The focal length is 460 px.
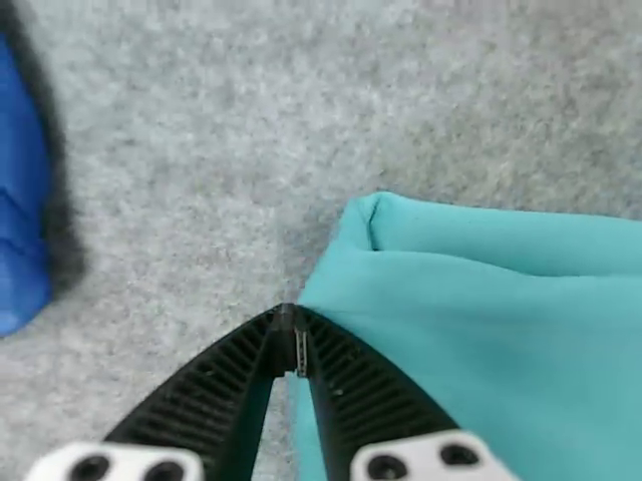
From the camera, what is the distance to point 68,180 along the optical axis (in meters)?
0.118

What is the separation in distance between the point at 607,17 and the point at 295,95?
79mm

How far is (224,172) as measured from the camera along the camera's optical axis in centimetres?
11.9

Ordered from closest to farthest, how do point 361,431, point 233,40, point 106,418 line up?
point 361,431, point 233,40, point 106,418

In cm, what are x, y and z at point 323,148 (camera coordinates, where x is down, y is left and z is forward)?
(-2.2, -0.3, 11.8)

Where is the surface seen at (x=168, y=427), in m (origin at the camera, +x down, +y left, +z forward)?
(0.035, 0.026, 0.083)

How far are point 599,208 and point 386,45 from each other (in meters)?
0.072

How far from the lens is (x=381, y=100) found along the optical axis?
11.5 centimetres

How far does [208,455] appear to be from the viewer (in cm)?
7.8

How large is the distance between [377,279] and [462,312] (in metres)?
0.023

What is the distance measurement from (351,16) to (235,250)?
66 mm

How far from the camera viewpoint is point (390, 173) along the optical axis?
0.394 feet

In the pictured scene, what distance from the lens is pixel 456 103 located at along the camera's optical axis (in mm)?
116

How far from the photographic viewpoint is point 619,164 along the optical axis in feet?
0.396

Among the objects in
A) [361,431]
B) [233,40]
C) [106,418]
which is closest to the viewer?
[361,431]

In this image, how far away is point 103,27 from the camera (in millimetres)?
109

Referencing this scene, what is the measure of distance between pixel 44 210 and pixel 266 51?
7.0cm

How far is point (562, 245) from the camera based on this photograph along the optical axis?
0.111 m

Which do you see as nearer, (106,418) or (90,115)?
(90,115)

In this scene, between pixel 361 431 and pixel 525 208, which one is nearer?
pixel 361 431

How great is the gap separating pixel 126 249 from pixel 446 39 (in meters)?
0.098

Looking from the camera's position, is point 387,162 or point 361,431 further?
point 387,162

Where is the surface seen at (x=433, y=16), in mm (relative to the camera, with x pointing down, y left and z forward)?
(-53, -30, 111)
